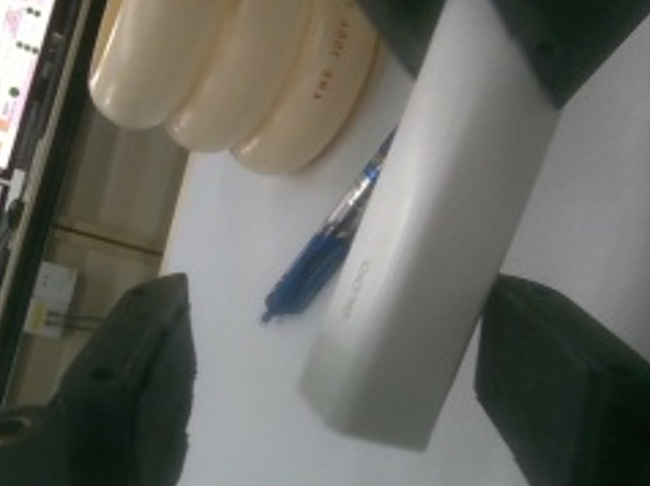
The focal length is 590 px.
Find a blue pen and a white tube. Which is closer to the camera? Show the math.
Blue pen: pixel (315, 263), depth ≈ 22.7 cm
White tube: pixel (421, 268), depth ≈ 9.0 cm
Compare the depths: 9.0 < 22.7
Closer: white tube
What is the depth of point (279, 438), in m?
0.23
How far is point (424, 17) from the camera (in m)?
0.10
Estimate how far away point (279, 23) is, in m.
0.21
